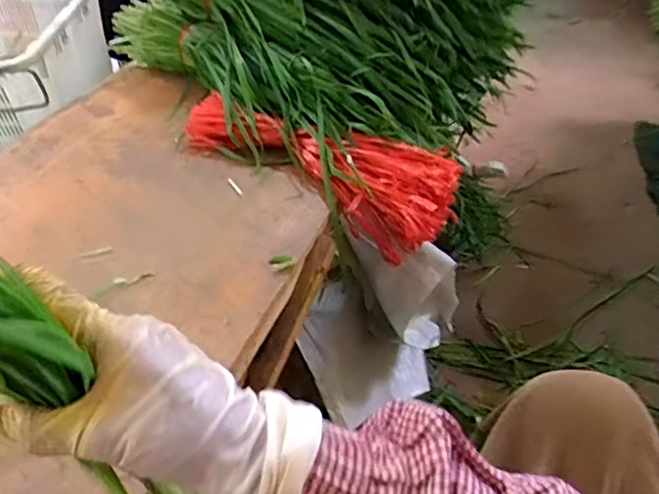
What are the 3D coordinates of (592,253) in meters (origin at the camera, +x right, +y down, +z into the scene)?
(0.560, 0.014, 1.233)

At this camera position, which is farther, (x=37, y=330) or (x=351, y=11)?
(x=351, y=11)

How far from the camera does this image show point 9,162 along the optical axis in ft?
2.169

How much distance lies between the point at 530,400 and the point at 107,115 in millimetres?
615

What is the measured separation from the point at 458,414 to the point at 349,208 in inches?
18.65

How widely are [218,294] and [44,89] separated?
0.839 m

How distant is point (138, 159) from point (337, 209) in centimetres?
25.8

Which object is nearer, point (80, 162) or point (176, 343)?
point (176, 343)

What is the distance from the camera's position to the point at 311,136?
2.082 feet

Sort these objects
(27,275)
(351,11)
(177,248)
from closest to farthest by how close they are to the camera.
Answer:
(27,275) → (177,248) → (351,11)

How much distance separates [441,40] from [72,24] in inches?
38.53

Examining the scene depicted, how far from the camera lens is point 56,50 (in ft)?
3.776

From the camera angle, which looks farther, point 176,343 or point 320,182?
point 320,182

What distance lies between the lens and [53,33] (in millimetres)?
1152

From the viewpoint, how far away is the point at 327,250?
0.579 m

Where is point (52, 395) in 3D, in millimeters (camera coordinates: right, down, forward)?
(-115, 62, 221)

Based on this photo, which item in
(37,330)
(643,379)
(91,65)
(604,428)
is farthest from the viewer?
(91,65)

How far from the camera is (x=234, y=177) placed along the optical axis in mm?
638

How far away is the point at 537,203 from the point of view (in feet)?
4.036

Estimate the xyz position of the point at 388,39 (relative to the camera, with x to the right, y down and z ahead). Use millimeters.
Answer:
(68, -244, 659)

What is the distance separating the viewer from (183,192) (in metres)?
0.619

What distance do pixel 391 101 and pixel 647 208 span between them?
0.740 m

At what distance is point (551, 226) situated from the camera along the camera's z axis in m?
1.239
